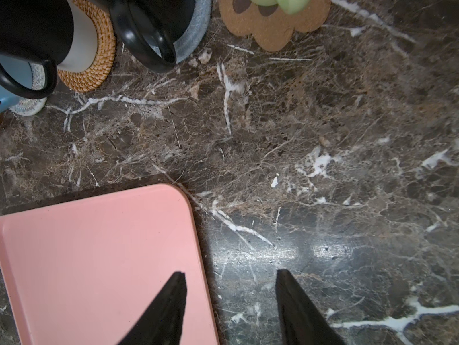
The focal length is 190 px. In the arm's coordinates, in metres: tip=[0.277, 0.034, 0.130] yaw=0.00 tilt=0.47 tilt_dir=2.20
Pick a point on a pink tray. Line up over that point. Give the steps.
Pink tray: pixel (91, 255)
Where the gripper would land: (261, 210)
Gap right in the image ≈ -0.250 m
Gap up in the image ≈ -0.082 m
Image right, in the arm's axes = (cos(yaw), sin(yaw)) = (cos(0.00), sin(0.00)) = (1.000, 0.000)
Image up, in the arm's axes = (-sin(yaw), cos(yaw)) = (0.000, 1.000)
Move = gap right × image right + gap up × image up = -0.250 × (1.000, 0.000) + (-0.082) × (0.000, 1.000) = (-0.250, -0.082) m
Goal = tip + move = (0.277, 0.034) + (-0.250, -0.082) = (0.027, -0.048) m
Distance to move = √((-0.250)² + (-0.082)²) = 0.263 m
Already lined up (within 0.02 m)? 0.263 ≥ 0.02, so no
